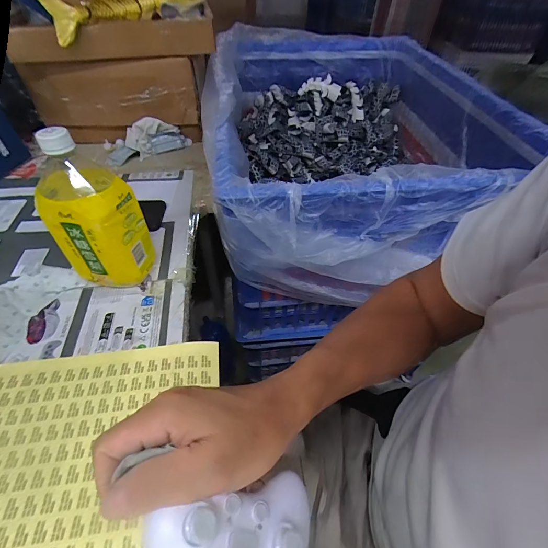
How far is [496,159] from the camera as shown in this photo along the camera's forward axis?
2.121 ft

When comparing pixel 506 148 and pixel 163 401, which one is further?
pixel 506 148

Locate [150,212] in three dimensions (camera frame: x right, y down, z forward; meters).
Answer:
(-0.211, -0.106, 0.529)

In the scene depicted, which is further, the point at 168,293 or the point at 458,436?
the point at 168,293

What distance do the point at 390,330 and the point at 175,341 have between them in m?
0.251

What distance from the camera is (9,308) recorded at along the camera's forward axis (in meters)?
0.399

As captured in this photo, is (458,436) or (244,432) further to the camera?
(458,436)

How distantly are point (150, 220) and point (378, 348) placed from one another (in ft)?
1.369

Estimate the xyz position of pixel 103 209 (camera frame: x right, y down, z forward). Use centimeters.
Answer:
(-19.1, -7.2, 34.5)

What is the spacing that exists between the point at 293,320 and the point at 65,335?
1.583 feet

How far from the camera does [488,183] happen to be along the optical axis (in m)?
0.455

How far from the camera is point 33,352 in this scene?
0.369 metres

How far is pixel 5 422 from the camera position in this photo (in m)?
0.314

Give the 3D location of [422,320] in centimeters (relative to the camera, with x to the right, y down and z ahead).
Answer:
(15.5, 4.9, 32.3)

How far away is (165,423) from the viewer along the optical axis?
193 mm

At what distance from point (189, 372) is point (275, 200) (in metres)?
0.253

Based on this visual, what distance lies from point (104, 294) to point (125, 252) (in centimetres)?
8.0

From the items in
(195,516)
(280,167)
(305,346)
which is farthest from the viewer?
(280,167)

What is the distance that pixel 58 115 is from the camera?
0.665 metres

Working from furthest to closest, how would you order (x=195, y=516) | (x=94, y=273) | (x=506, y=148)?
(x=506, y=148), (x=94, y=273), (x=195, y=516)

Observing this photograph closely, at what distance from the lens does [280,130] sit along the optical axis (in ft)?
3.201

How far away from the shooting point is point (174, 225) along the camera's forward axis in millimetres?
533

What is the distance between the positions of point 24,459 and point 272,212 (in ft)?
1.267
